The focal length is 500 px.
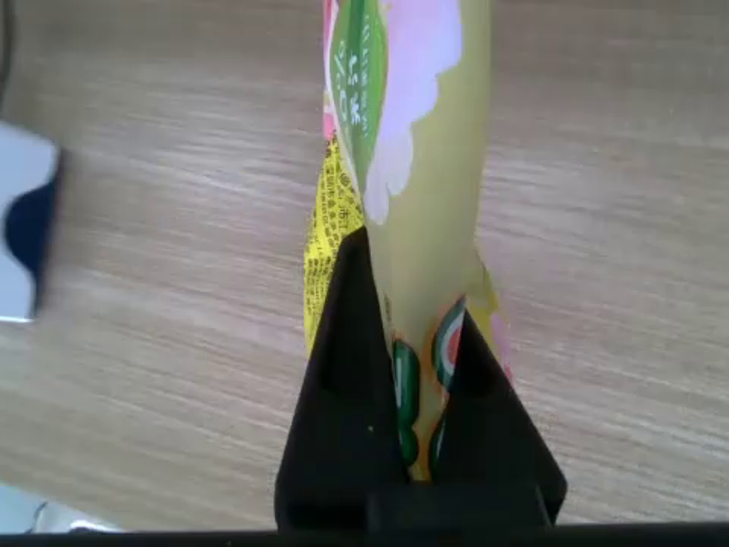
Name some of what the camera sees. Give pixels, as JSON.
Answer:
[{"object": "pouch", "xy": [424, 137]}]

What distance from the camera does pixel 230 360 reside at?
273 mm

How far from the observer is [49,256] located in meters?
0.29

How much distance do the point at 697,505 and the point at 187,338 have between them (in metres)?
0.27

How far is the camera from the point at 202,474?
27.2 centimetres

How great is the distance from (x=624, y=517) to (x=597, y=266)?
4.67 inches

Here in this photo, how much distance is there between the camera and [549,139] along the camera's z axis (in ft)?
0.83

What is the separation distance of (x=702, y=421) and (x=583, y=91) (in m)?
0.17

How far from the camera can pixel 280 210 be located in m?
0.27

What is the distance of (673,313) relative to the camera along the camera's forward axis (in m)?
0.24

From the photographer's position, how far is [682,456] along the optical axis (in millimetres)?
239

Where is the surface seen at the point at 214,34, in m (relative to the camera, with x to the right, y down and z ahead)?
(-0.088, -0.141, 0.285)

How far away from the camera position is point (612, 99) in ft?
0.82

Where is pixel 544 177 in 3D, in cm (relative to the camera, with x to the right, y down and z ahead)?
(9.0, -4.9, 25.3)

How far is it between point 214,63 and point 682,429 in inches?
12.27
